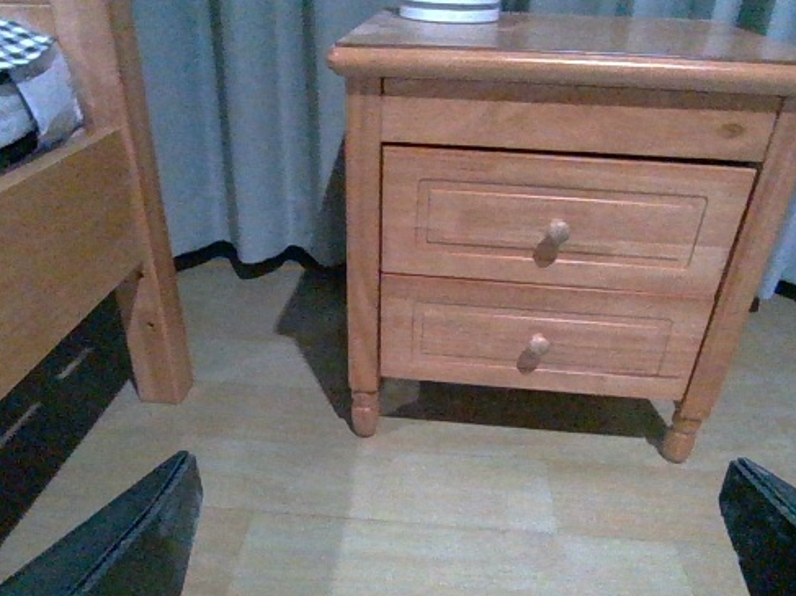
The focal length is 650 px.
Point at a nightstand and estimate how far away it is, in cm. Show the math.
Position in the image: (572, 183)
Endpoints: (347, 213), (770, 248)
Size in the image = sqrt((770 - 347)^2 + (248 - 213)^2) = 424 px
Physical size: about 42.8 cm
Distance from the camera = focal length * physical size / size in the image = 650 * 42.8 / 424 = 65.6 cm
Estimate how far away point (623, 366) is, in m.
0.756
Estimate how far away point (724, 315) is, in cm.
69.2
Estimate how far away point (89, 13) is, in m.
0.617
